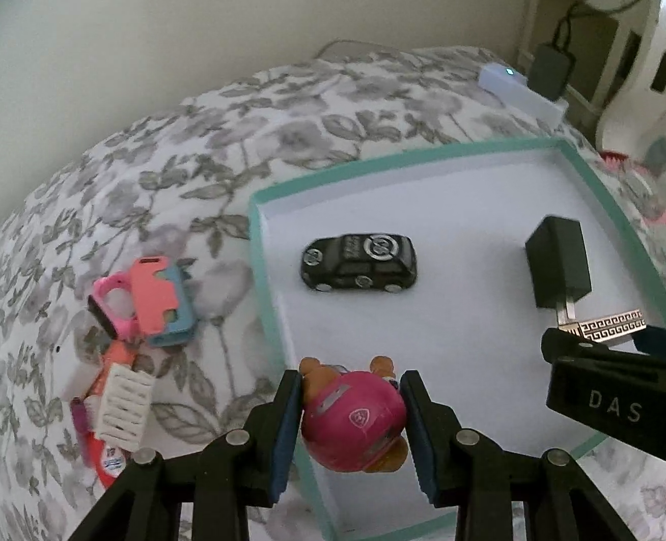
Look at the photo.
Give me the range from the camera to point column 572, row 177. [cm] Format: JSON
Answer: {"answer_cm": 22.5}
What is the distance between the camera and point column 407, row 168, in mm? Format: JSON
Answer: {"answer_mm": 229}
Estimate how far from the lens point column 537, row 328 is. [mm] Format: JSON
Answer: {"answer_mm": 171}
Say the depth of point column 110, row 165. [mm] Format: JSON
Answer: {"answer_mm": 338}
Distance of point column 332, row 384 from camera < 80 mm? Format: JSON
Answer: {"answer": false}
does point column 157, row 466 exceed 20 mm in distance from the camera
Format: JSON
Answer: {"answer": true}
